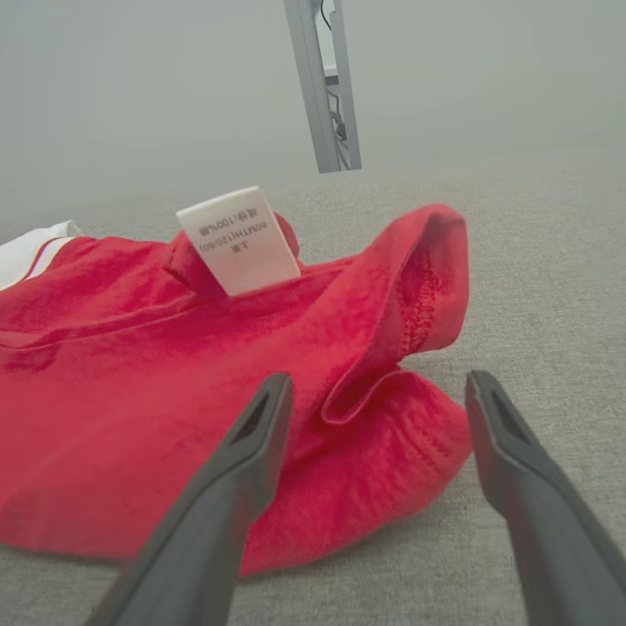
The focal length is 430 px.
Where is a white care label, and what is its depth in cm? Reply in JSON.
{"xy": [237, 240], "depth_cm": 12.3}
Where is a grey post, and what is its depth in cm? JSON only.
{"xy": [316, 86], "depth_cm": 61.7}
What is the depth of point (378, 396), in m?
0.119
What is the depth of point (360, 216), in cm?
29.1
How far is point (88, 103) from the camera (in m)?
0.637
